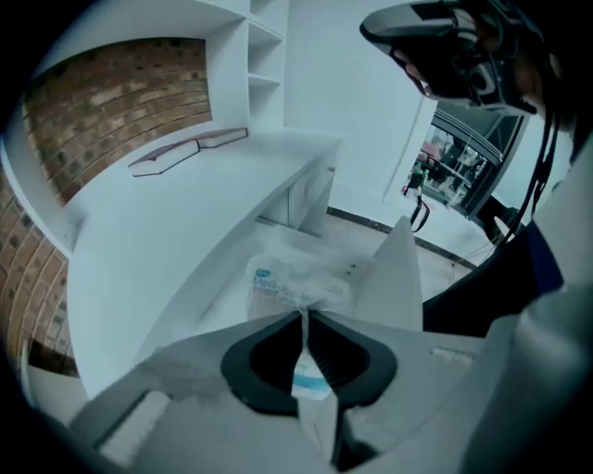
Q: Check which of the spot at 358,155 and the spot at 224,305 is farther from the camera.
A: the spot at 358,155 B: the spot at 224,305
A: A
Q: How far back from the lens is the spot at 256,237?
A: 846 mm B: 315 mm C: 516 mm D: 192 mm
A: B
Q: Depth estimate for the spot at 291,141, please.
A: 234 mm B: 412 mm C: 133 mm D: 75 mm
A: B
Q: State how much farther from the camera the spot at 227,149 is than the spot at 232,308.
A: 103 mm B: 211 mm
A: A
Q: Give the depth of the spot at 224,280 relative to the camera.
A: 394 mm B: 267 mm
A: B
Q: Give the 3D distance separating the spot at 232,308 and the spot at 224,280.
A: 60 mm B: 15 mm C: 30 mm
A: A
